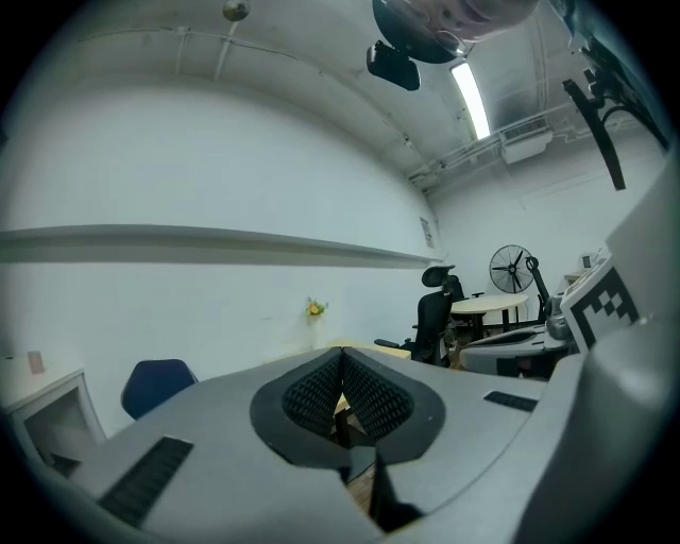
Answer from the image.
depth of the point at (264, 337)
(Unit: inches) Roughly 35.9 inches.
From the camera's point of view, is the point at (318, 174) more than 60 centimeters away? yes
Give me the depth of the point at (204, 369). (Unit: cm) 64.8 centimeters.
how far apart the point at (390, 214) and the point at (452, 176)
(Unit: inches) 110.2 inches
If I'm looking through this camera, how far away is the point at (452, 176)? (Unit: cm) Maybe 308.1 centimeters.
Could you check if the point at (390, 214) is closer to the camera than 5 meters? yes
